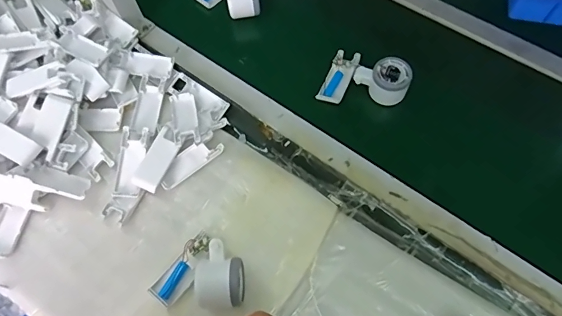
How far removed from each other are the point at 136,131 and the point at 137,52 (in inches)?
5.98

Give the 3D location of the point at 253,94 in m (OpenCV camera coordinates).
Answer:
(-0.046, -0.104, 0.675)

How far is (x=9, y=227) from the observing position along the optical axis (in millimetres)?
579

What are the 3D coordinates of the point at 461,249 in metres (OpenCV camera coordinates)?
(0.240, 0.121, 0.546)

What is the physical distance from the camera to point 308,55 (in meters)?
0.74

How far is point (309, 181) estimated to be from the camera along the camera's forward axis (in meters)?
0.60

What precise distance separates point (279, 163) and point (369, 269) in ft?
0.65

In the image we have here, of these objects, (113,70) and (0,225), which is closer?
(0,225)

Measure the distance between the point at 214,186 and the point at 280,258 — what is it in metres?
0.14

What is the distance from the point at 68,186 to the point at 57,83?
15.8 cm

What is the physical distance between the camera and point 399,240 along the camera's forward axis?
0.56 metres

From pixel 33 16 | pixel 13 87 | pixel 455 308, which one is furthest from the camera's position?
pixel 33 16

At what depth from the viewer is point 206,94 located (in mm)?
661

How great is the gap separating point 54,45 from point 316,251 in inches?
20.66

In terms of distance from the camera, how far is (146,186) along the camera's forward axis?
0.59m

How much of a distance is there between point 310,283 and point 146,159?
0.944 feet

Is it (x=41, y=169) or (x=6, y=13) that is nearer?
(x=41, y=169)

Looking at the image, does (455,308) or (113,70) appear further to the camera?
(113,70)

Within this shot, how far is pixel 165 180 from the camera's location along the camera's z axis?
60.0 cm

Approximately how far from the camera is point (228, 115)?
64.4cm

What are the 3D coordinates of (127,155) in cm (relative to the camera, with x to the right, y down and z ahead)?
(-22.7, -0.4, 60.9)

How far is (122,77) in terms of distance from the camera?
66.4 cm

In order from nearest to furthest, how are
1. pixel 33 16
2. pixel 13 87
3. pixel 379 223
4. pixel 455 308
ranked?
pixel 455 308 → pixel 379 223 → pixel 13 87 → pixel 33 16
